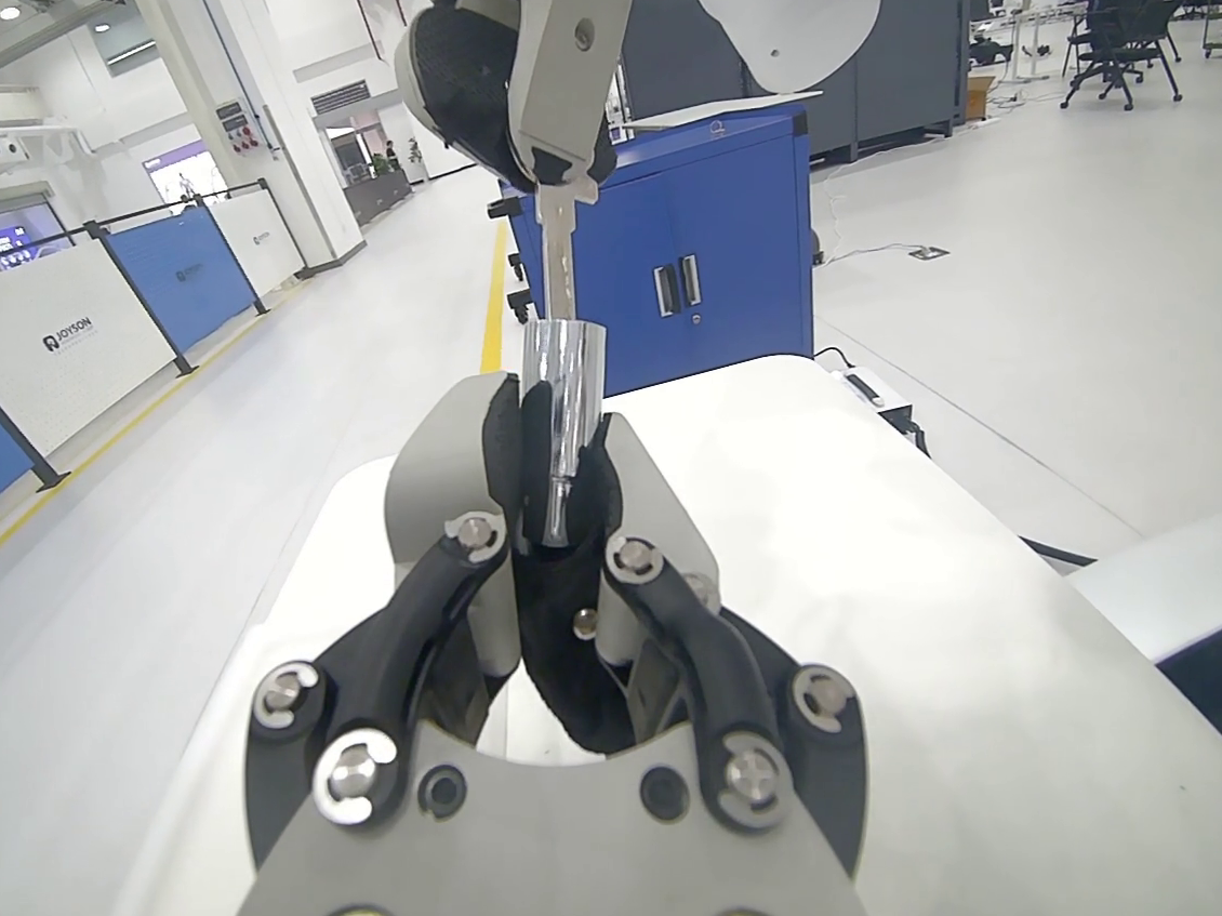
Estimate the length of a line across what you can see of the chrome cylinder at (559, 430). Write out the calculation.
Real span ≈ 5.0 cm
Opposite edges: (553, 545), (566, 319)
Span in the image = sqrt((566 - 553)^2 + (545 - 319)^2) = 226 px
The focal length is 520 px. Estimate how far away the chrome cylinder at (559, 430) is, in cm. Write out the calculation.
Depth = focal length * real span / span in the image = 520 * 5.0 / 226 = 11.5 cm
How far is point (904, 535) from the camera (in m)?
0.365
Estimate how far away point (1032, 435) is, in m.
1.260
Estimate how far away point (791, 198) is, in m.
1.055
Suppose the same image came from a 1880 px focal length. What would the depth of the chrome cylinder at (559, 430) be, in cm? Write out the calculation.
Depth = focal length * real span / span in the image = 1880 * 5.0 / 226 = 41.6 cm
